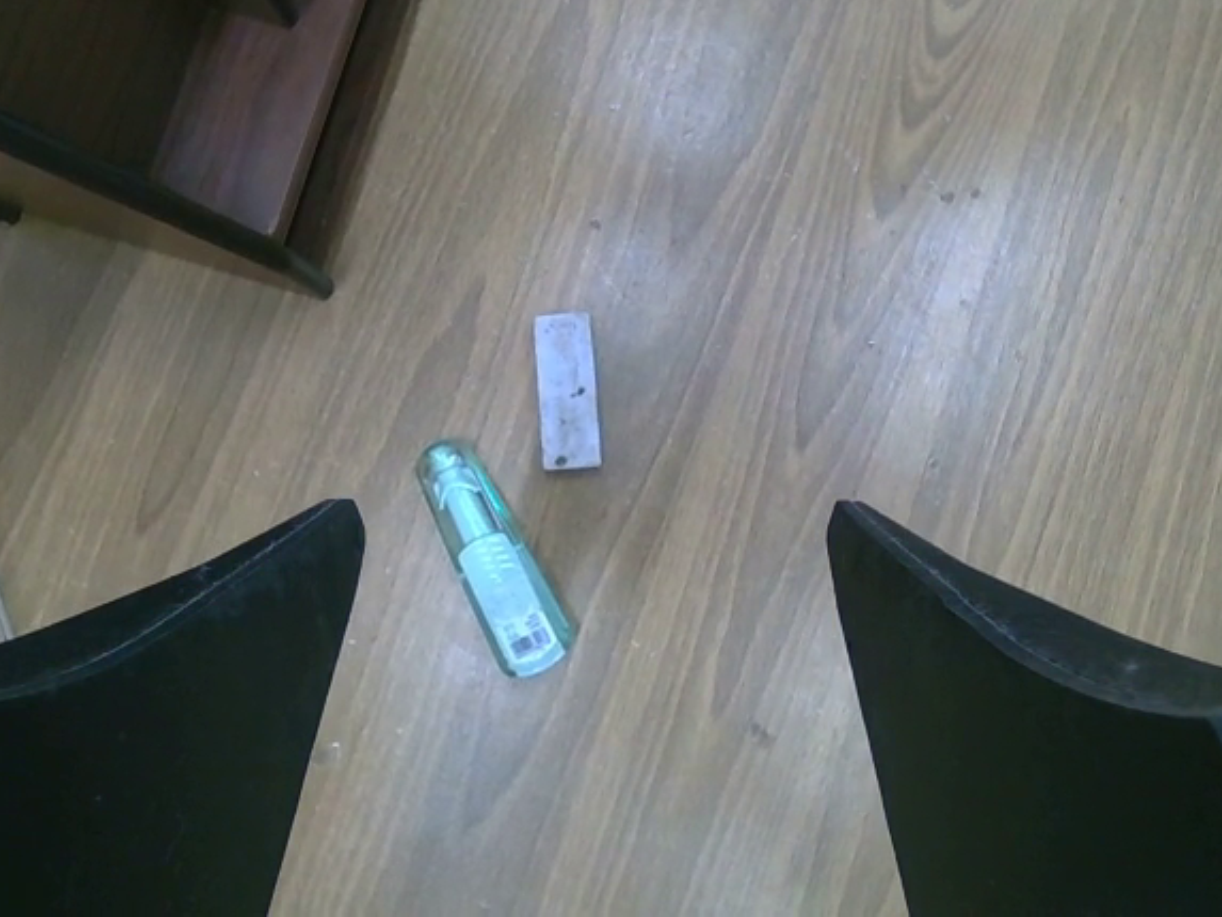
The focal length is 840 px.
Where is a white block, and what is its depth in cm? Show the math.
Pixel: (568, 393)
Opposite edges: (561, 314), (572, 470)
Apparent span = sqrt((572 - 561)**2 + (470 - 314)**2) = 156 px
Physical span ~ 5.4 cm
Depth = focal length * physical span / apparent span = 840 * 5.4 / 156 = 29.1 cm
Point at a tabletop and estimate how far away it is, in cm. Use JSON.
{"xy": [965, 214], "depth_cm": 30.8}
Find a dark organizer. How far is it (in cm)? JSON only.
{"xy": [195, 84], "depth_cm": 26.3}
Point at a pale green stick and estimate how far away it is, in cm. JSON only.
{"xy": [495, 585], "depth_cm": 28.4}
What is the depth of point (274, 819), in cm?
11.4
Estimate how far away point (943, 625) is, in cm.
9.6
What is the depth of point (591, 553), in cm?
29.9
